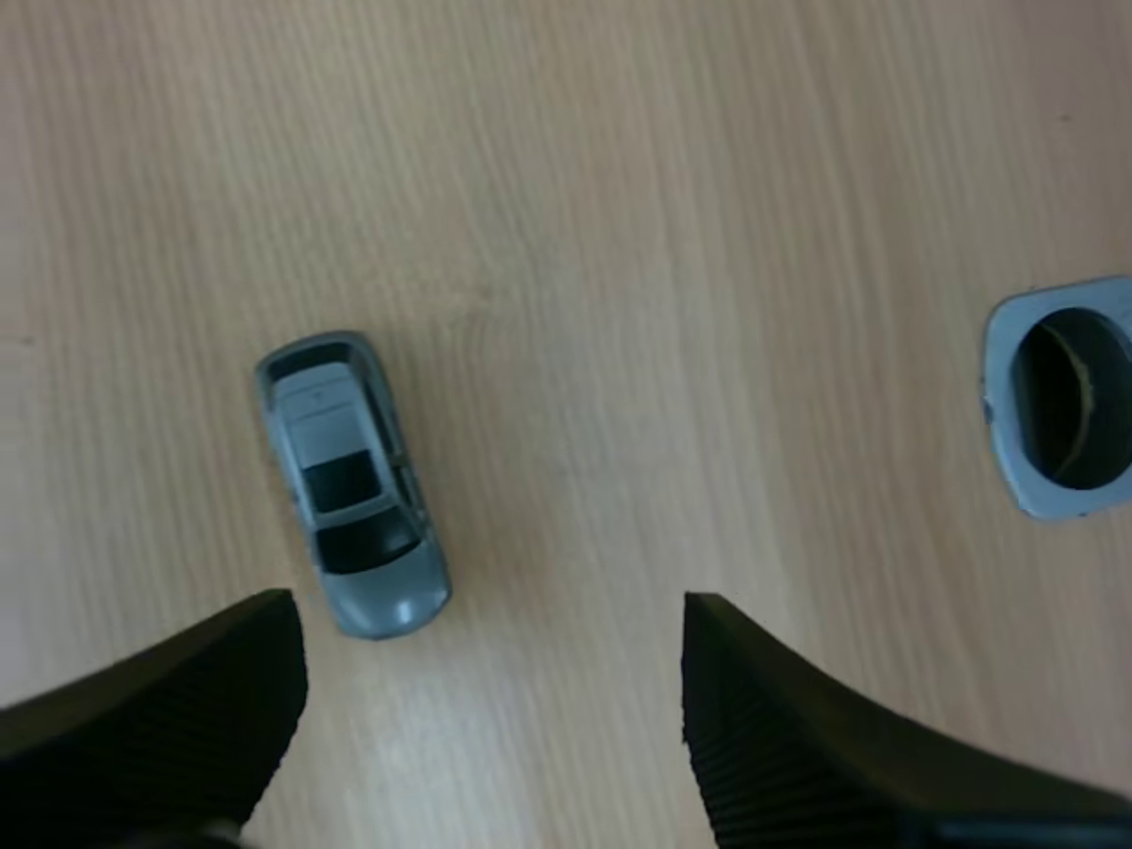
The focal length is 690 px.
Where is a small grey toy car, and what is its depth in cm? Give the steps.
Position in the image: (349, 483)
Edges: (305, 338), (400, 634)
Size in the image = sqrt((400 - 305)**2 + (634 - 338)**2) = 311 px
True size ~ 6.7 cm
Depth = focal length * true size / size in the image = 690 * 6.7 / 311 = 14.9 cm
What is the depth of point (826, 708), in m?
0.07
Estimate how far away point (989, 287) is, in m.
0.20
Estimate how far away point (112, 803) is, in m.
0.07
